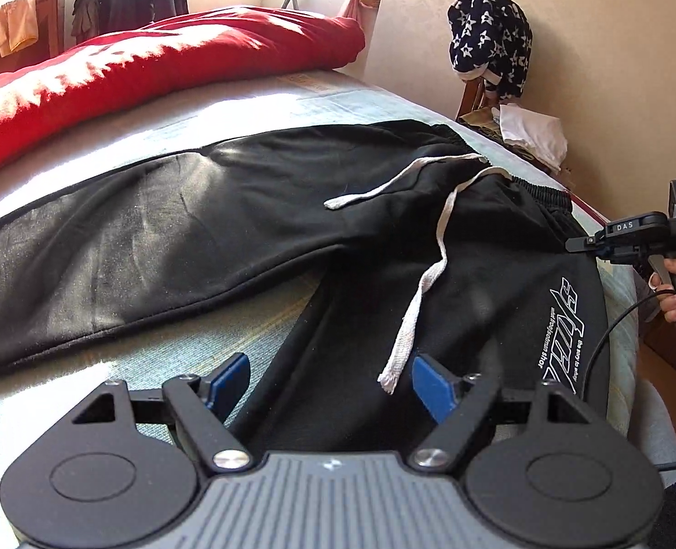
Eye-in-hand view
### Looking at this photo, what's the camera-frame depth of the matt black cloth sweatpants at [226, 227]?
10.7 in

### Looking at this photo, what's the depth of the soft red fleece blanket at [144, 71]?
16.5 in

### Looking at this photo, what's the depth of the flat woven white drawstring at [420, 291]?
9.7 in

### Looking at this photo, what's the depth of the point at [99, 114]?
15.7 in

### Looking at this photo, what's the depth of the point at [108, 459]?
1.9 in

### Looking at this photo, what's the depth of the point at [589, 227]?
17.9 in

